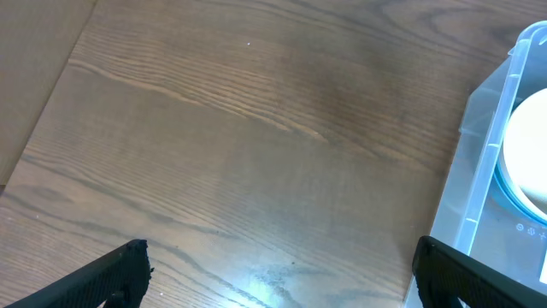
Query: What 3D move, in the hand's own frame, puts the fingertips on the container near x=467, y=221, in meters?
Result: Shift 0.186 m right, 0.102 m down and 0.139 m forward.
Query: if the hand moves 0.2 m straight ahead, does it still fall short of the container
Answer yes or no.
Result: No
